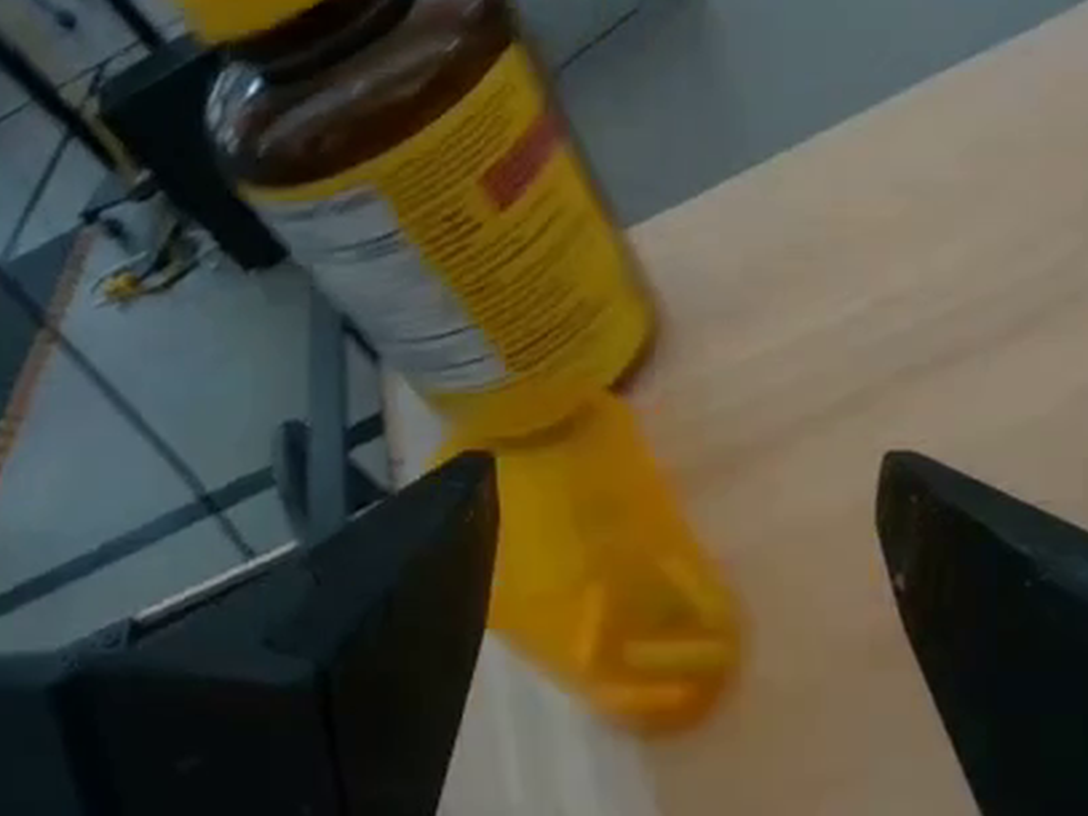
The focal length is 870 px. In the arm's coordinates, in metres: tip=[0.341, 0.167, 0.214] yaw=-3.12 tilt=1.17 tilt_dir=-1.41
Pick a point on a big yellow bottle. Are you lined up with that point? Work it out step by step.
Big yellow bottle: at (402, 156)
Spot straight below the gripper: (808, 733)
Error right in the image ≈ -0.049 m
Error up in the image ≈ 0.082 m
Image right, in the arm's axes = (cos(yaw), sin(yaw)) = (cos(-3.12), sin(-3.12)) = (-1.000, -0.022)
Image up, in the arm's axes = (-sin(yaw), cos(yaw)) = (0.022, -1.000)
Move = error right · image right + error up · image up = -0.049 · (-1.000, -0.022) + 0.082 · (0.022, -1.000) = (0.051, -0.081) m
Goal = tip + move = (0.341, 0.167) + (0.051, -0.081) = (0.392, 0.086) m
Distance to move = √(0.051² + (-0.081)²) = 0.096 m
Lined up (within 0.02 m)? 0.096 ≥ 0.02, so no
